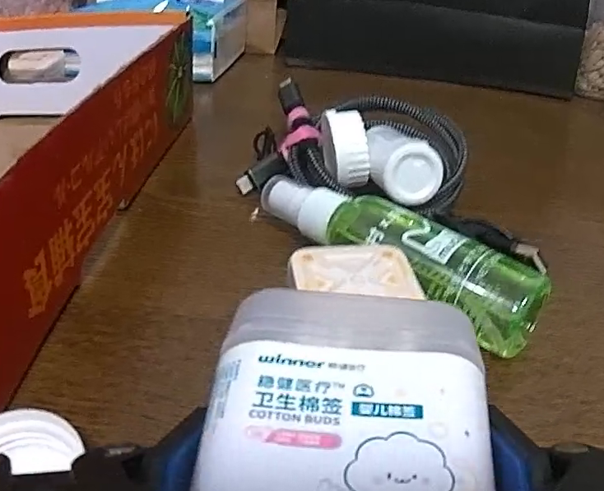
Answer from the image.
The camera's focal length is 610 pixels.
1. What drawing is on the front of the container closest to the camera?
A smiling, fluffy cloud shape
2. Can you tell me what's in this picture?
A gripper is at a tub of cotton buds on a brown wooden table, with a green spray bottle, a coiled cable, small white containers and a red box around it.
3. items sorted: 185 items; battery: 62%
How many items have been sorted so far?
185 items
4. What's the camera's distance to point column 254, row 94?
Around 45.3 cm.
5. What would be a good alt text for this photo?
Cotton bud tub, green spray bottle and coiled cable on a wooden table.
